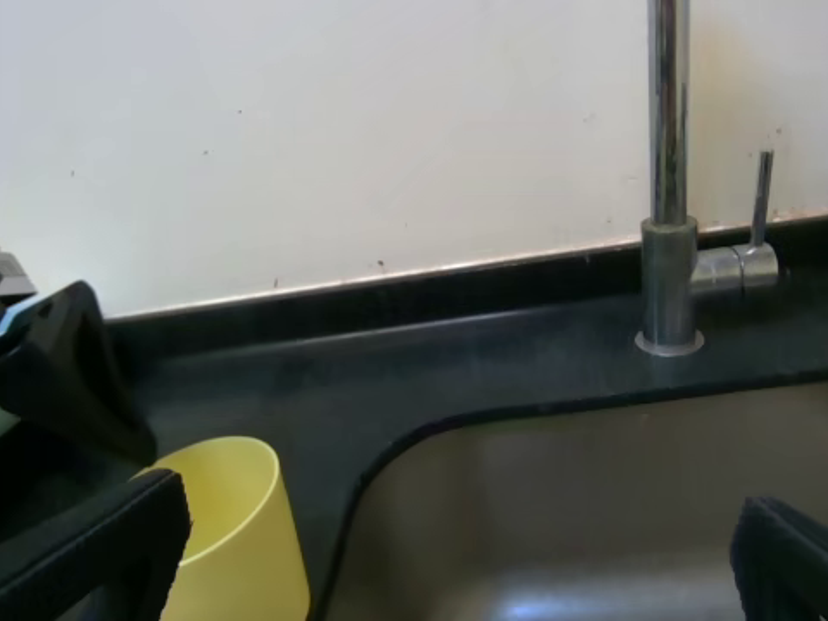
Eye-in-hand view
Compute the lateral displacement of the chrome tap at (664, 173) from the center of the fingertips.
0.126 meters to the right
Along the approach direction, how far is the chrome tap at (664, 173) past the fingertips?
0.297 meters
